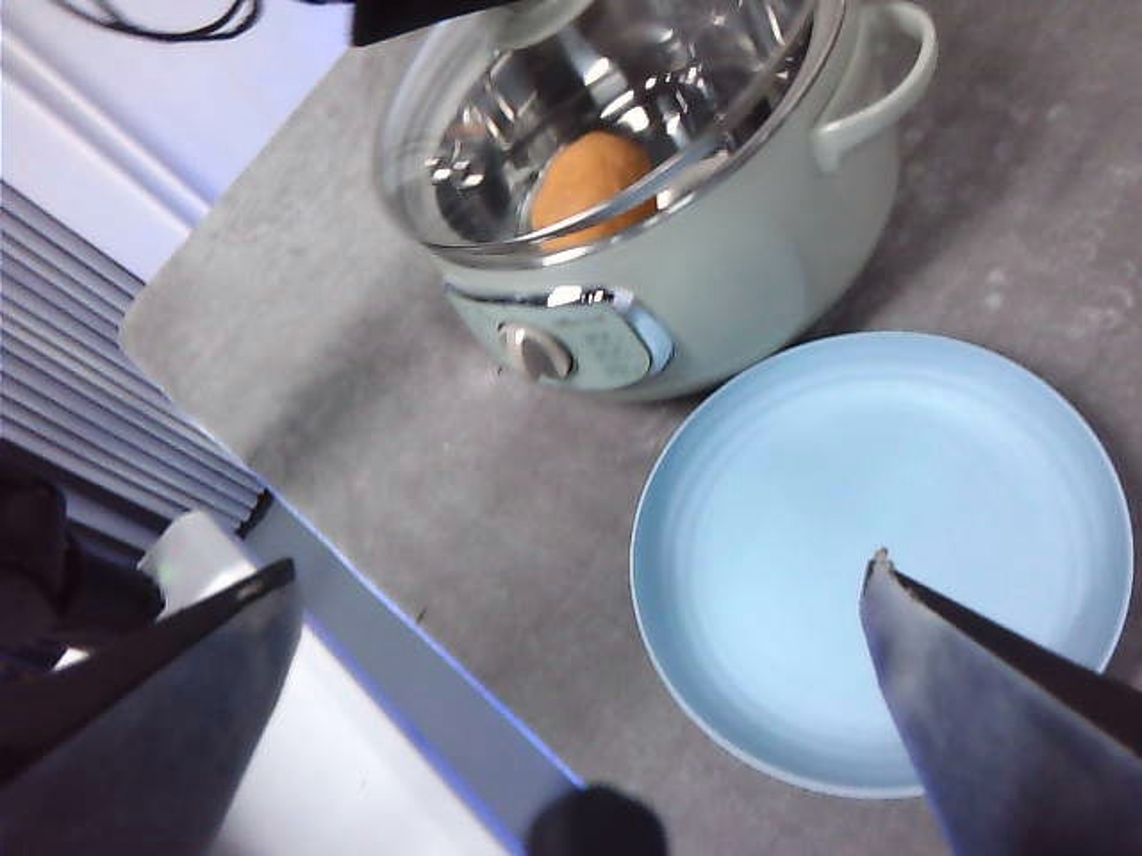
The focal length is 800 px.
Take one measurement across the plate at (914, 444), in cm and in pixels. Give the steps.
Actual span ≈ 19.9 cm
Edge pixels: (673, 692), (1077, 414)
Apparent span = sqrt((1077 - 673)^2 + (692 - 414)^2) = 490 px
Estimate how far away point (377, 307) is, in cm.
60.9
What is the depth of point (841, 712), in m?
0.326
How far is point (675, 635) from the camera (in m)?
0.364
